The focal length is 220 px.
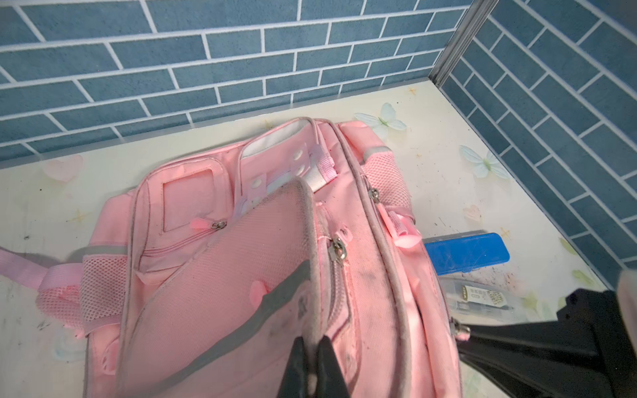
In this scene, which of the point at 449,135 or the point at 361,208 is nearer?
the point at 361,208

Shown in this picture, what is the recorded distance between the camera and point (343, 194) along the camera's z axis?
0.200 meters

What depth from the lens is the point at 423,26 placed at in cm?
48.4

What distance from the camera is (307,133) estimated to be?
0.286 meters

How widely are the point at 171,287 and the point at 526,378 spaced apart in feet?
0.974

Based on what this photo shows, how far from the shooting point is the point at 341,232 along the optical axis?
0.173m

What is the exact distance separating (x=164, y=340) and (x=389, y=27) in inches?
23.95

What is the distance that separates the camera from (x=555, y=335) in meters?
0.137

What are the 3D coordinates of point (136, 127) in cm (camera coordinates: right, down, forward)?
(-31.8, -15.6, 41.1)

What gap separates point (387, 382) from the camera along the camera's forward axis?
12.8 centimetres

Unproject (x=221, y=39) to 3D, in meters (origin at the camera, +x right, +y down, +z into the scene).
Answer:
(-0.139, -0.260, 0.349)

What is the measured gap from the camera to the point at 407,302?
0.155 m

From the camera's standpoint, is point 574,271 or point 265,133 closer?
point 265,133

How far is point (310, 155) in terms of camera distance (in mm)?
258

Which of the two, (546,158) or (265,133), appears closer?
(265,133)

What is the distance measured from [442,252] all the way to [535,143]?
361 millimetres

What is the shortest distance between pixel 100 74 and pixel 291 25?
0.296 metres

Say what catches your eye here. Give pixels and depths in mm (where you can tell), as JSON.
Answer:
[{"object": "clear pen pack", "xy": [479, 296]}, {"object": "blue case", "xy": [465, 253], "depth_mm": 373}, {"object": "bag", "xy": [372, 276], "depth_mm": 158}]
